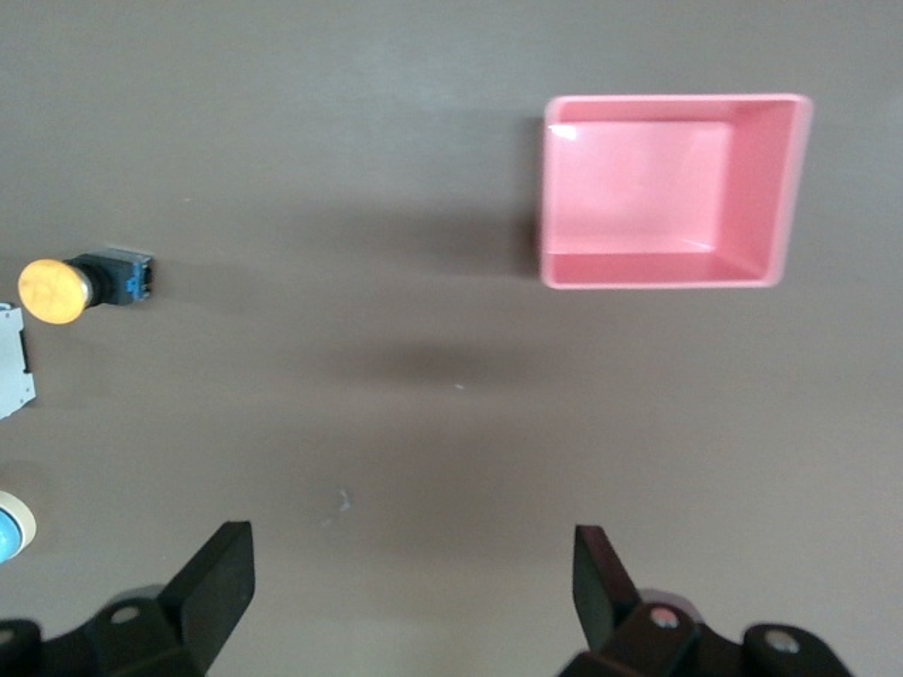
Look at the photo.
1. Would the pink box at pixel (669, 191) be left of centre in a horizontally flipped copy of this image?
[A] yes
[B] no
A
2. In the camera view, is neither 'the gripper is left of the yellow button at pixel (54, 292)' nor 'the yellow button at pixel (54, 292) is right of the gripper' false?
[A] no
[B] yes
A
